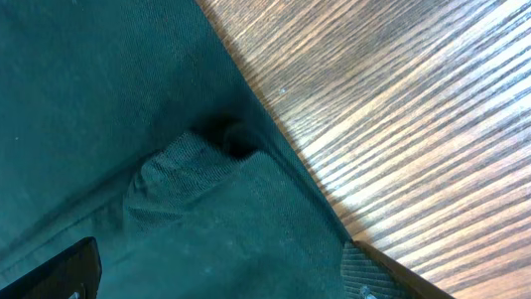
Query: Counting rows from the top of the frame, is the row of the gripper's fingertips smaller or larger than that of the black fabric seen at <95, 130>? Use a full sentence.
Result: The row number is larger for the gripper's fingertips.
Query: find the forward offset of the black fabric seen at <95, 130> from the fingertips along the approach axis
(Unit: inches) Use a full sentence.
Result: The approach depth from the fingertips to the black fabric seen at <95, 130> is about 3.1 inches.
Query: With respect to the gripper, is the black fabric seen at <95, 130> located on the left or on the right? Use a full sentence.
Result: Relative to my fingers, the black fabric seen at <95, 130> is on my left.
